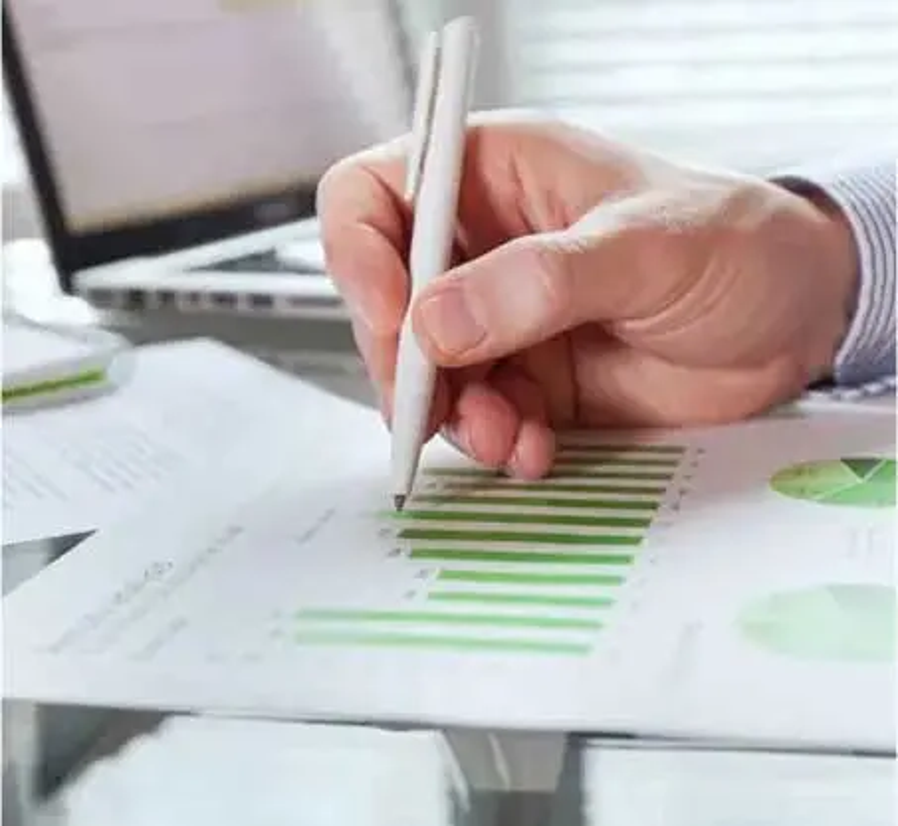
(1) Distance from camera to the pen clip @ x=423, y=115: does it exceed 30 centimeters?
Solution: Yes.
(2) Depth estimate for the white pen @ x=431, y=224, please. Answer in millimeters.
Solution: ~745 millimeters.
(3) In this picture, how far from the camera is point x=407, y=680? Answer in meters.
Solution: ~0.619 meters.
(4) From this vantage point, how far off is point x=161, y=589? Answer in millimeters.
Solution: ~682 millimeters.
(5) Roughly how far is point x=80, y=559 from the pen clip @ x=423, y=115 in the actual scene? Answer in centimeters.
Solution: ~15.5 centimeters.
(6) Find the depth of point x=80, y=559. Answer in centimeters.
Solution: ~71.1 centimeters.
